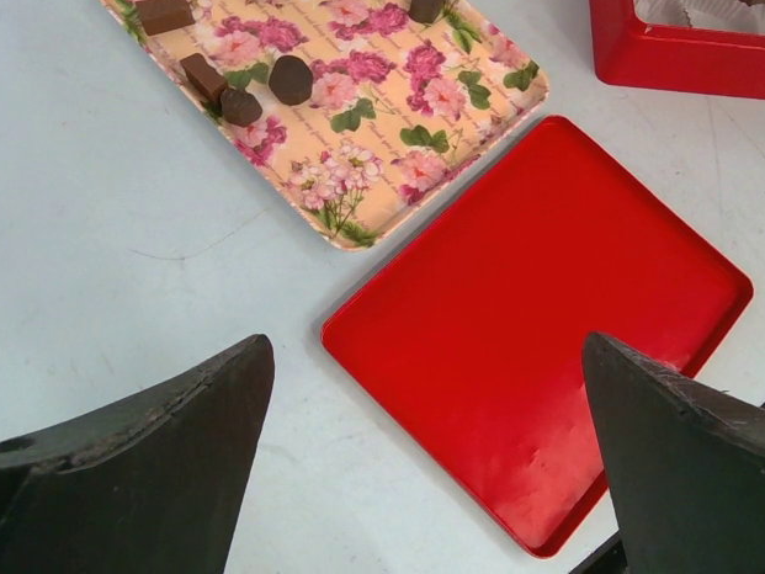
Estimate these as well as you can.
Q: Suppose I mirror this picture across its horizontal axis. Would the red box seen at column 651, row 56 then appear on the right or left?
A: right
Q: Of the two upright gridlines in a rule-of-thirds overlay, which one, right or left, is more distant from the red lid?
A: left
